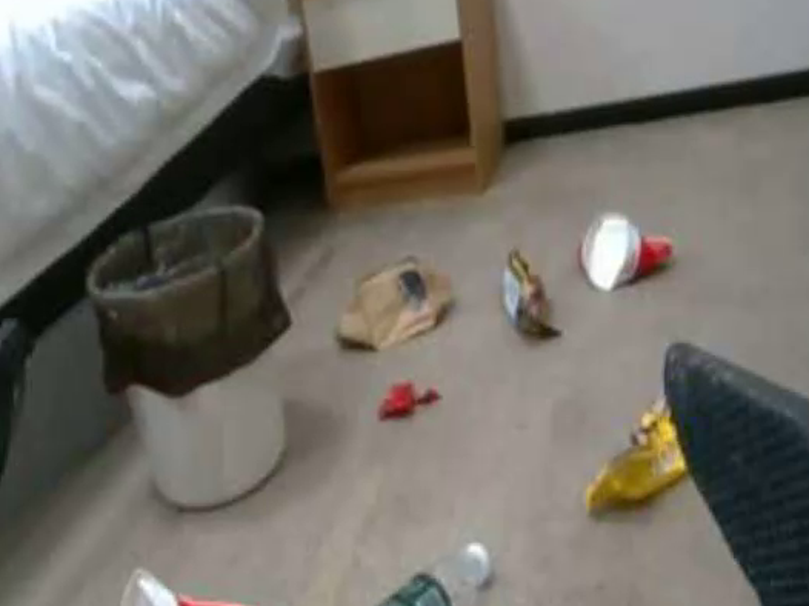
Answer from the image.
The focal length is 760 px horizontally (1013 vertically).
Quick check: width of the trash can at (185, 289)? 0.223 meters
